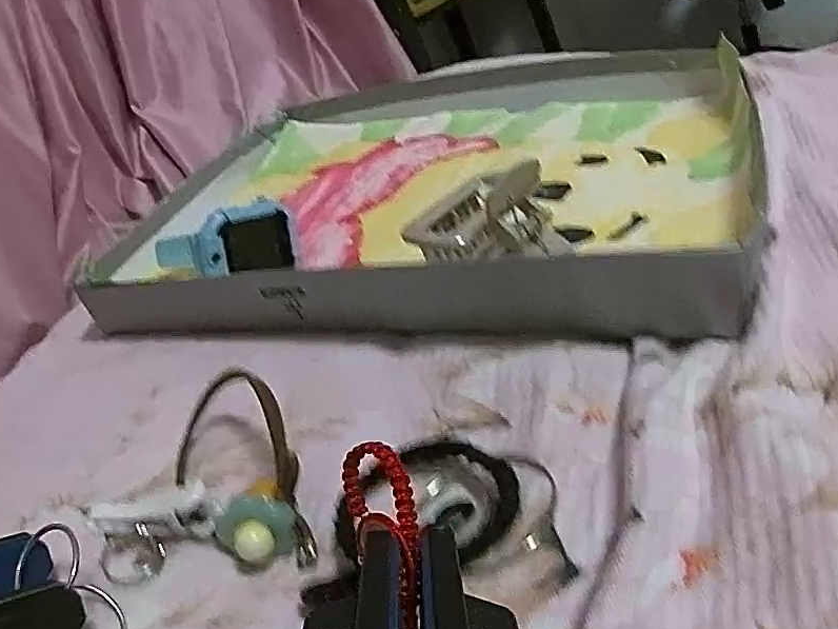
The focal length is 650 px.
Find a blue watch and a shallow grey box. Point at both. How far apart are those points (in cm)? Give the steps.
Blue watch: at (253, 236), depth ≈ 29.5 cm
Shallow grey box: at (692, 294), depth ≈ 18.9 cm
Offset across the image ≈ 16.6 cm
Depth offset = 29.5 - 18.9 = 10.6 cm
Straight-line distance = √(offset across the image² + depth offset²) = √(16.6² + 10.6²) = 19.7 cm
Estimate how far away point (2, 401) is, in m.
0.33
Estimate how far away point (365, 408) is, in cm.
22.5
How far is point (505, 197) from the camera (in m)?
0.23
